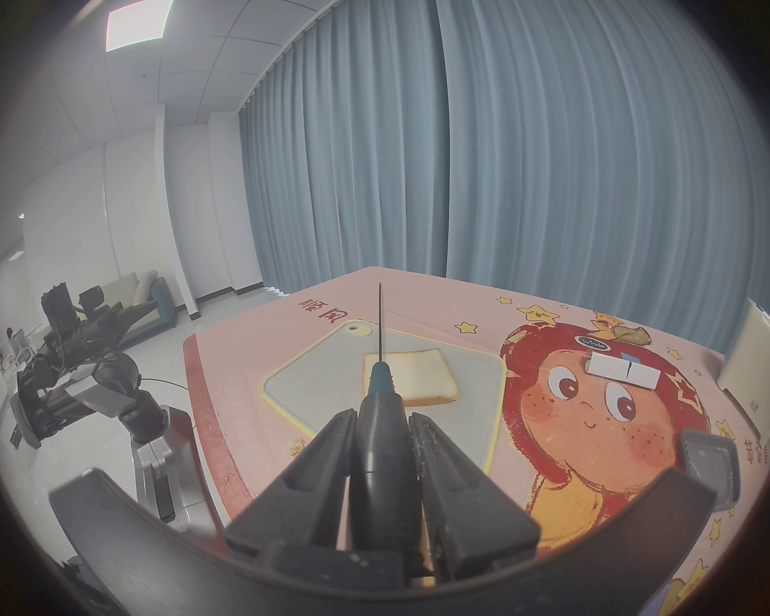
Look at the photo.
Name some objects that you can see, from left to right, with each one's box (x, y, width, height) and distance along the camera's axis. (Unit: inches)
- gray cutting board: [260, 321, 246, 149], 9.2 in
- white bread slice: [362, 348, 97, 59], 8.5 in

